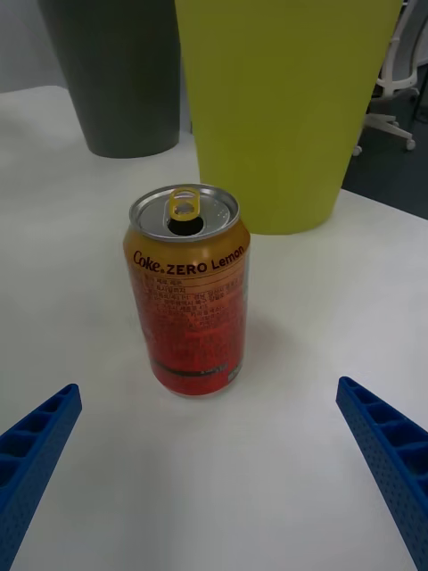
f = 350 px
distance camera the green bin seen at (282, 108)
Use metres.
Close to 0.293 metres.
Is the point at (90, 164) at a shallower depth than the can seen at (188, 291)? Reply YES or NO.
NO
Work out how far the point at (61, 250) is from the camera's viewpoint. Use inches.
Close to 14.8 inches.
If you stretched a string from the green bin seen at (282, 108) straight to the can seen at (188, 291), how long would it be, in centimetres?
Approximately 20.9 centimetres.
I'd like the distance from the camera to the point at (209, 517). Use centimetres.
18.5 centimetres.
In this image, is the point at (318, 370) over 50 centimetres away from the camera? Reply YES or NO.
NO
